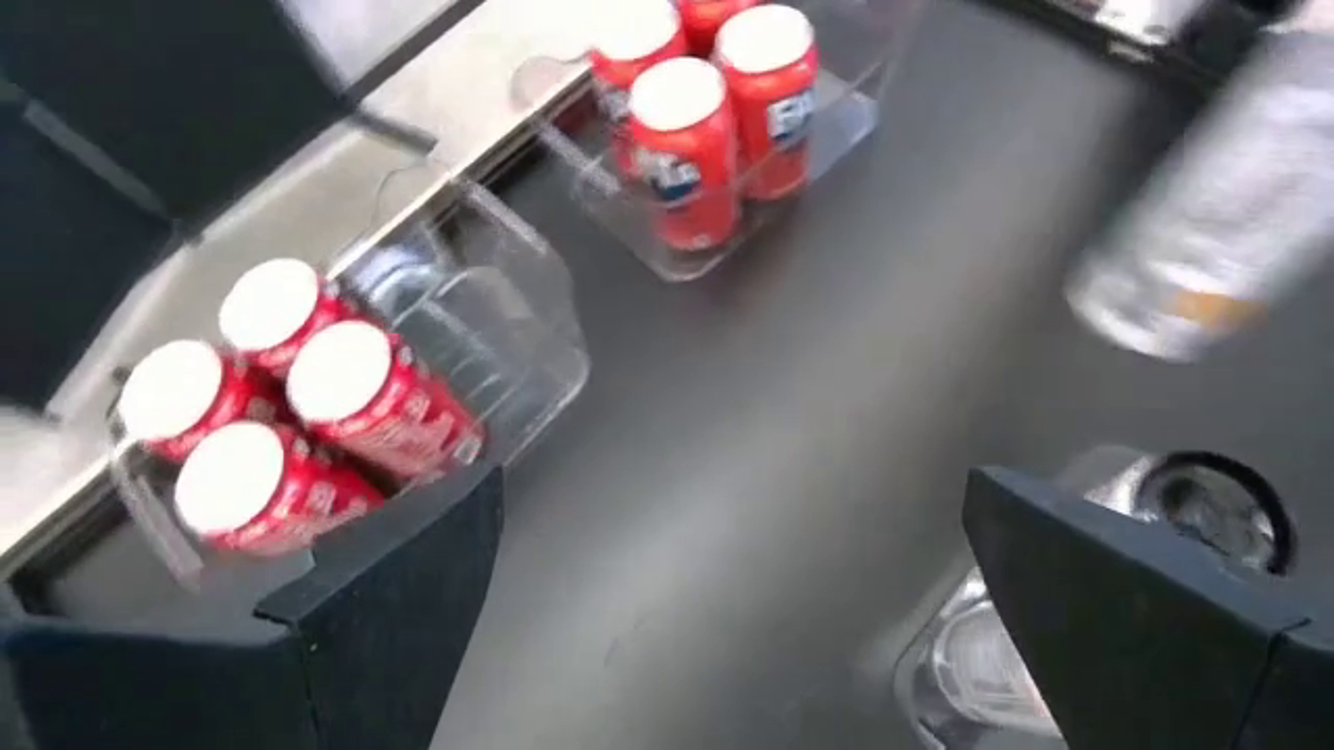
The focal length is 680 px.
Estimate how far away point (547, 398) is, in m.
0.480
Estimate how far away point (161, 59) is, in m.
1.449
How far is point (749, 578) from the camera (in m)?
0.416
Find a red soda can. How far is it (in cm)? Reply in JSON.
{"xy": [682, 126], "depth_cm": 39.8}
